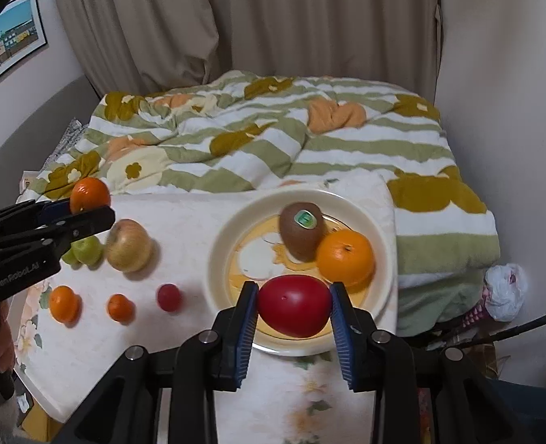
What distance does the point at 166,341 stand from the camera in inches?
9.73

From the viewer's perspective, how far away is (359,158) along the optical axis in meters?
0.656

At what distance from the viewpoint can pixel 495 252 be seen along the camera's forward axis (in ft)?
1.105

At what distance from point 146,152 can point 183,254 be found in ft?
2.129

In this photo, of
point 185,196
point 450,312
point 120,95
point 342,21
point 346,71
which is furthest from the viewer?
point 346,71

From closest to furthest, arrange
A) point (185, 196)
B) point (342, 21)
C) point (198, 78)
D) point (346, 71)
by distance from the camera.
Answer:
point (185, 196)
point (342, 21)
point (346, 71)
point (198, 78)

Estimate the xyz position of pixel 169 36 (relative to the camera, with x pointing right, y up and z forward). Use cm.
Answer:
(-58.9, 101.1, 99.2)

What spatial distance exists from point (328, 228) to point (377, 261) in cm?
7.8

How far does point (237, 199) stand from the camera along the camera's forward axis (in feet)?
1.238

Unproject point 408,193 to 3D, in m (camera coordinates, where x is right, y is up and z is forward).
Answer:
(0.276, 0.059, 0.453)

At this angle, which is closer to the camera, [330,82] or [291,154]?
[291,154]

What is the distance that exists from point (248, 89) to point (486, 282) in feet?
3.837

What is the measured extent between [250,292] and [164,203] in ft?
1.115

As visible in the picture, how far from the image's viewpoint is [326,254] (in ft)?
0.768

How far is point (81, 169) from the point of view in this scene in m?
0.867

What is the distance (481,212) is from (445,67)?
871 millimetres

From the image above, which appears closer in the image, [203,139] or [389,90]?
[203,139]

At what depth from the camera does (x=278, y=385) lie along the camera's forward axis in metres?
0.204

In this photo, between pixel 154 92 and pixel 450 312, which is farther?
pixel 154 92

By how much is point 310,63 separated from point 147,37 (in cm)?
94.0

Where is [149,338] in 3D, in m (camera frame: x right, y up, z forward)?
(-0.152, -0.139, 0.251)

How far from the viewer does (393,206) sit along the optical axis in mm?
305

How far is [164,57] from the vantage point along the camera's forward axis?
107.3cm
